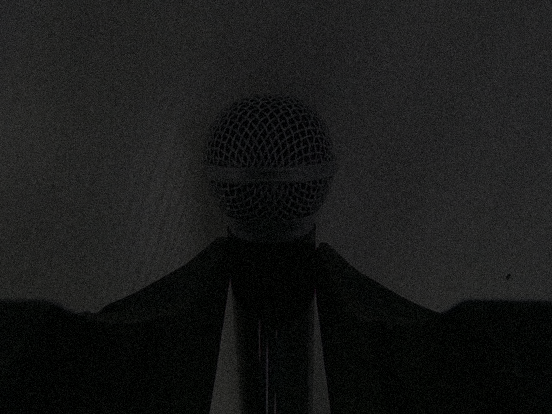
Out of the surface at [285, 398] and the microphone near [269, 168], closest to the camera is the microphone near [269, 168].
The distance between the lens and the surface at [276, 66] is 14.5 cm.
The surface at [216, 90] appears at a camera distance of 14.5 cm.
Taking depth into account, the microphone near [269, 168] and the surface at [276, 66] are 5.7 cm apart.
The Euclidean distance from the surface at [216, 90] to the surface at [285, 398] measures 13.6 cm.
